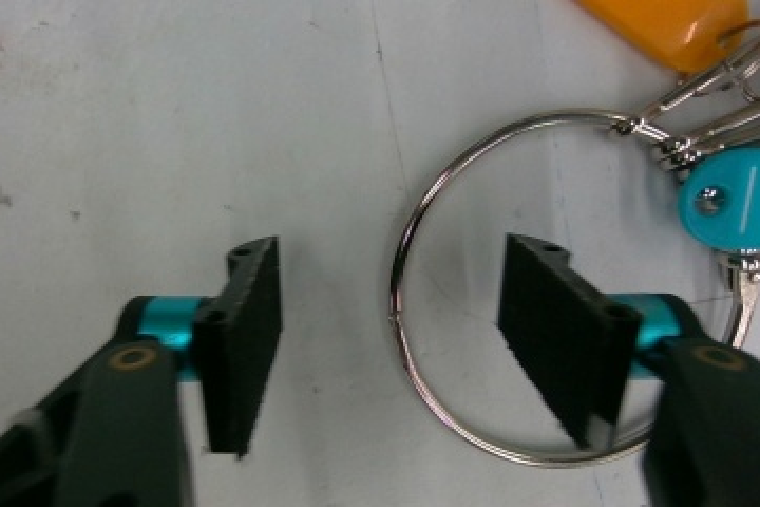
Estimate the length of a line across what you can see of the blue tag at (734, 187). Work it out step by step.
Actual size ~ 2.2 cm
Endpoints: (734, 148), (734, 252)
Size in the image = 252 - 148 = 104 px
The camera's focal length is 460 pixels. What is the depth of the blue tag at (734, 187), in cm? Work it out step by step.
Depth = focal length * actual size / size in the image = 460 * 2.2 / 104 = 9.7 cm
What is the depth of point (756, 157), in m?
0.092
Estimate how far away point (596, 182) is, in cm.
10.7
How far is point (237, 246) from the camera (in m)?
0.112
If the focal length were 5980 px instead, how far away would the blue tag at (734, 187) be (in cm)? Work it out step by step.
Depth = focal length * actual size / size in the image = 5980 * 2.2 / 104 = 126.5 cm
